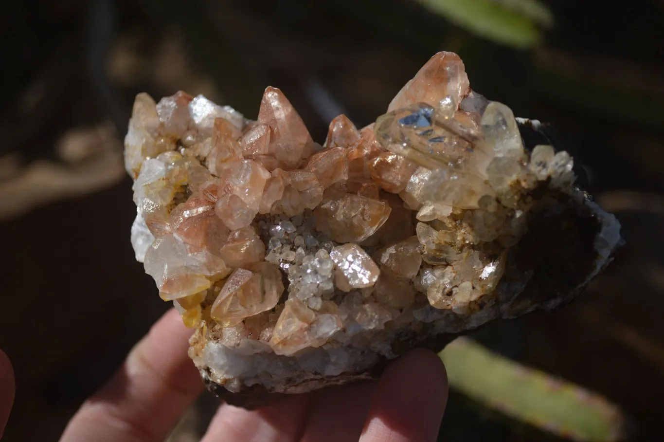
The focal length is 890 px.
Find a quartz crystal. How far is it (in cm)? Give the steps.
Pixel: (350, 231)
Opposite edges: (131, 241), (613, 218)
Span in the image = √((613 - 131)² + (241 - 218)²) = 483 px
Physical span ≈ 10.0 cm
Depth = focal length × physical span / span in the image = 890 × 10.0 / 483 = 18.4 cm
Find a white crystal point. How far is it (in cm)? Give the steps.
Pixel: (141, 134)
Opposite edges: (134, 178), (147, 94)
Span in the image = √((147 - 134)² + (178 - 94)²) = 85 px
Physical span ≈ 1.9 cm
Depth = focal length × physical span / span in the image = 890 × 1.9 / 85 = 19.9 cm
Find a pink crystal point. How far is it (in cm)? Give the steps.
Pixel: (435, 82)
Opposite edges: (387, 108), (465, 67)
Span in the image = √((465 - 387)² + (108 - 67)²) = 88 px
Physical span ≈ 1.8 cm
Depth = focal length × physical span / span in the image = 890 × 1.8 / 88 = 18.2 cm
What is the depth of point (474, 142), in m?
0.17
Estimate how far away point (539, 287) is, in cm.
18.8
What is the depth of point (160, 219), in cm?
19.1
